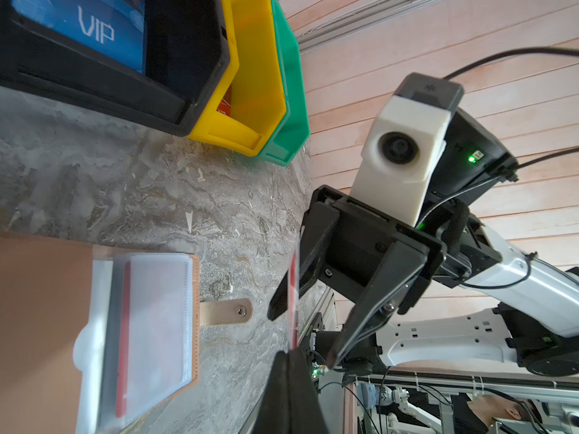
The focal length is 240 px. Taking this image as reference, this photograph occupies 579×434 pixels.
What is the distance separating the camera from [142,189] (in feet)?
0.624

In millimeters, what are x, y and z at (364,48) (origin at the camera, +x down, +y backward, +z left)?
(-481, -760, -229)

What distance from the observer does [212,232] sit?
26.4cm

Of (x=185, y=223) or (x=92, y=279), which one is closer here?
(x=92, y=279)

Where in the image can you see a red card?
(122, 338)

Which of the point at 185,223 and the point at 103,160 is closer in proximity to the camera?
the point at 103,160

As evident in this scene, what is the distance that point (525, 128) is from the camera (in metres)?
0.645

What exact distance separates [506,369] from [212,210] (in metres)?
0.893

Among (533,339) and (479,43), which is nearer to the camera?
(533,339)

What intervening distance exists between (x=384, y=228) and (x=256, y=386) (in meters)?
0.262

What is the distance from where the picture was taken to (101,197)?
16.1 centimetres

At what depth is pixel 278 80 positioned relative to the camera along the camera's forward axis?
0.291 m

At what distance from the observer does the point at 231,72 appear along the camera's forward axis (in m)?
0.191

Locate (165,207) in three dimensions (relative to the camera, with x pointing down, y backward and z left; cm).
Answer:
(-0.8, -20.9, 10.7)

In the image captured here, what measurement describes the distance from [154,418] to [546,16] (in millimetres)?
1033

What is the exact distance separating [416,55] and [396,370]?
0.888m

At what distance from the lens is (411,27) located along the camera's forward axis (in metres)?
0.713

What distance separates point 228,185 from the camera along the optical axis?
304mm

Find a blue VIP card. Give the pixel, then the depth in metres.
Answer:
[94, 30], 0.154 metres
